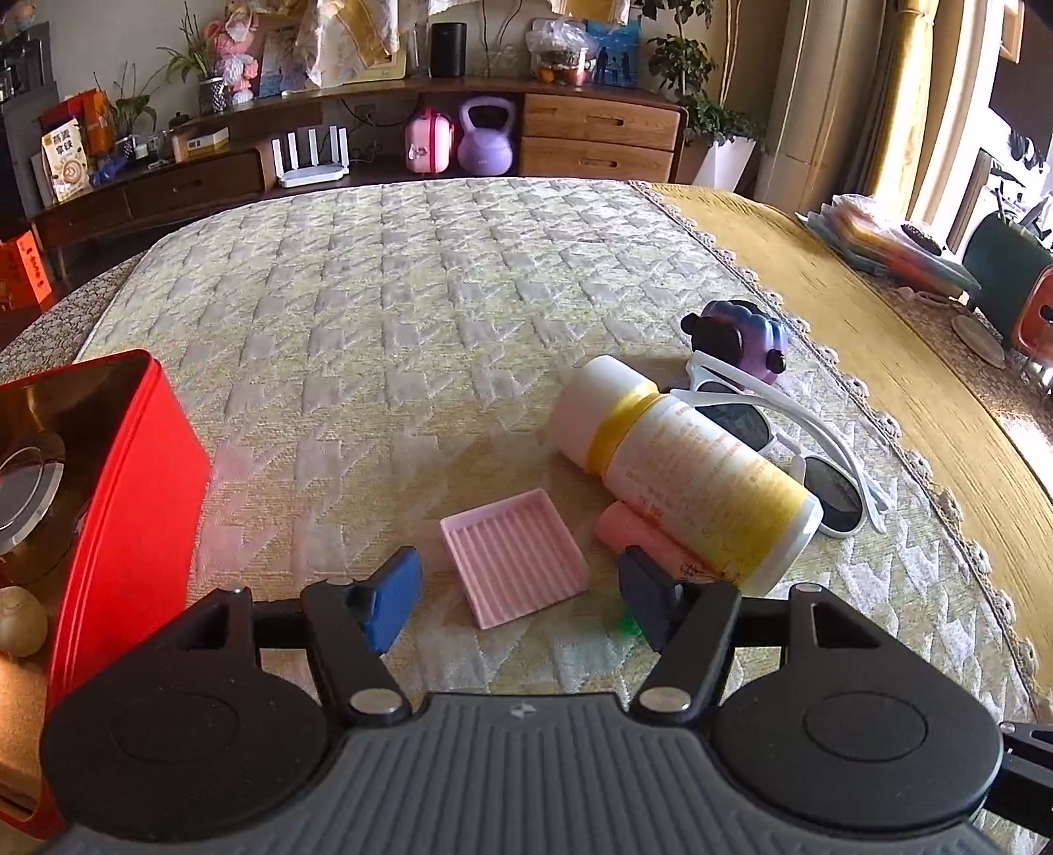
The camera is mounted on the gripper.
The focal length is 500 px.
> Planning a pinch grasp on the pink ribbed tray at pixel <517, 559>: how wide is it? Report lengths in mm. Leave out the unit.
43
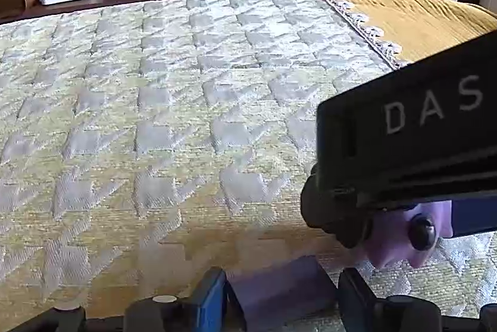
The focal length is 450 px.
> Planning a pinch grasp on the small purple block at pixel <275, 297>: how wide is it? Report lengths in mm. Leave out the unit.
20
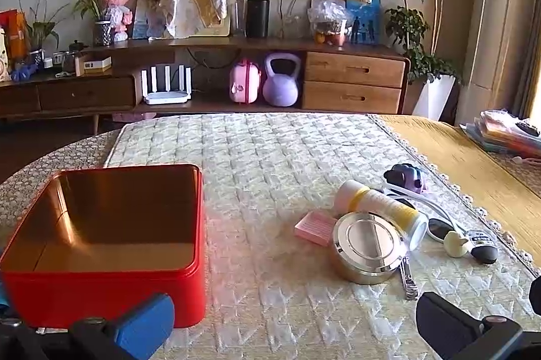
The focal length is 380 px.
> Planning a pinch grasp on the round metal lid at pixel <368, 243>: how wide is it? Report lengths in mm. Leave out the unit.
73
